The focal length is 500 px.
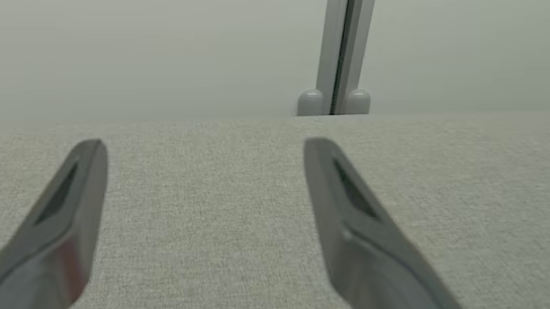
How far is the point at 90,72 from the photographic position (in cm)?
69.8

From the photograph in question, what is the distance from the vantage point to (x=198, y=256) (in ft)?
0.904

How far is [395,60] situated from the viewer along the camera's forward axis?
2.569 ft

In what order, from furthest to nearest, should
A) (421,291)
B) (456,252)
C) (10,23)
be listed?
(10,23), (456,252), (421,291)

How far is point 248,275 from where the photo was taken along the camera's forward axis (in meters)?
0.266

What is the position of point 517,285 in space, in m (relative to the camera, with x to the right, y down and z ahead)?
(0.125, 0.068, 0.277)

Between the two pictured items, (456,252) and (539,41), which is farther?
(539,41)

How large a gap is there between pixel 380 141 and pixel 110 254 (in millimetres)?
234

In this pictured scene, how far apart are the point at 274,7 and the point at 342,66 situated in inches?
6.10

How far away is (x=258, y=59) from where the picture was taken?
0.741 metres

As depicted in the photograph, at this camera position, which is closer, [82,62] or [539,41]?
[82,62]

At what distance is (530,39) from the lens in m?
0.805

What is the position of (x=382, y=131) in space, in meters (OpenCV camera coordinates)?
(0.090, -0.020, 0.431)

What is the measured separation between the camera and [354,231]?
81mm

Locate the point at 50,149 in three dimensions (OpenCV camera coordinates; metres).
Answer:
(-0.177, -0.003, 0.373)

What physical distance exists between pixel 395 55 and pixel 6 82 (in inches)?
23.14

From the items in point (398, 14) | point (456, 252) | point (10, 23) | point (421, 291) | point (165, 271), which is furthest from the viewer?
point (398, 14)

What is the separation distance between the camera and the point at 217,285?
26.0 cm

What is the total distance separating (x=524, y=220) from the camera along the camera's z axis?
0.324 metres

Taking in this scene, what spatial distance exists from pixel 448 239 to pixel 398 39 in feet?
1.704

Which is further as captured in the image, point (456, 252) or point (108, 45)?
point (108, 45)

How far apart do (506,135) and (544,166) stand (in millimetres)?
55

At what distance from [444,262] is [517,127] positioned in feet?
0.733
